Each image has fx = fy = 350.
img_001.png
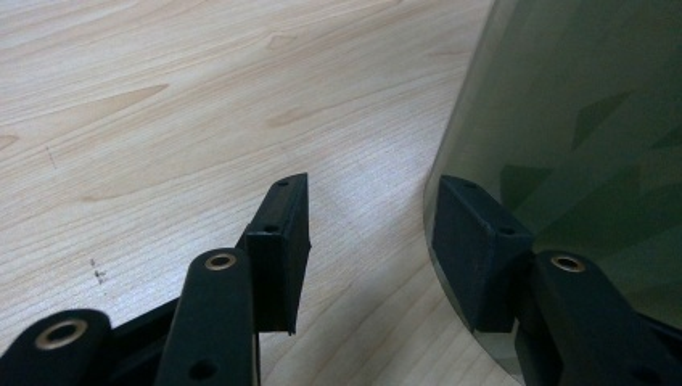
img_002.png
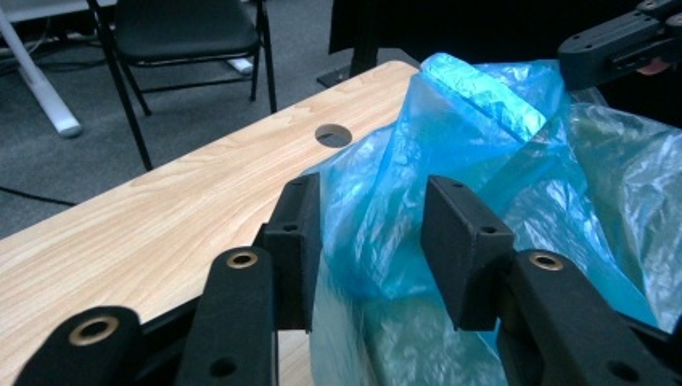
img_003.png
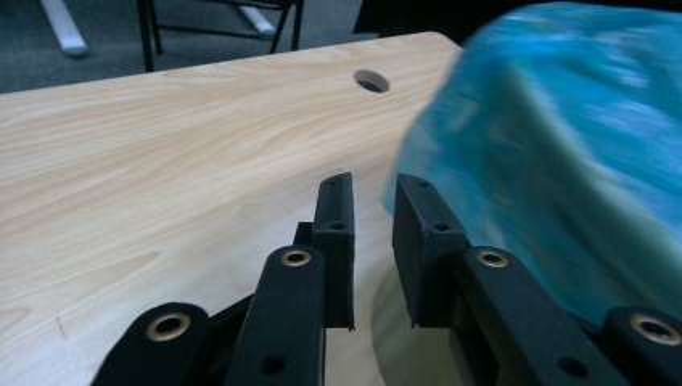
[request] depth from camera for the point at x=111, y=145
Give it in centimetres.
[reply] 28.4 centimetres from the camera.
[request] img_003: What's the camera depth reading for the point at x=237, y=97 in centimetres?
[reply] It's about 36.4 centimetres away.
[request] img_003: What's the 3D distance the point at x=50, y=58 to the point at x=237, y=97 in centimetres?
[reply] I'd say 121.2 centimetres.
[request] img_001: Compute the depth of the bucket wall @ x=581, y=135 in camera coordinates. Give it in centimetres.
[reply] Maybe 8.6 centimetres.
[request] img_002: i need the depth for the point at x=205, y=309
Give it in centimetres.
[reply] Looks like 5.7 centimetres.
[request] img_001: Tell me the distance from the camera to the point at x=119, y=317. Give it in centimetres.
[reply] Looks like 13.0 centimetres.
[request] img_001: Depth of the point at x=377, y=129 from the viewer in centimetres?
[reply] That's 18.9 centimetres.
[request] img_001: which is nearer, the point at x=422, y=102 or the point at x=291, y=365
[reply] The point at x=291, y=365, by the look of it.
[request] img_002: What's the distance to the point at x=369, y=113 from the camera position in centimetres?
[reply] Around 51.2 centimetres.
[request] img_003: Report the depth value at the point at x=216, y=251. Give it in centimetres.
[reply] About 25.2 centimetres from the camera.
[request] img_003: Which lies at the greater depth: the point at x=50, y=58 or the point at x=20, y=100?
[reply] The point at x=50, y=58 is deeper.
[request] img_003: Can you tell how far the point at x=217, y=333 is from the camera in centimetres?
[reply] That's 6.2 centimetres.
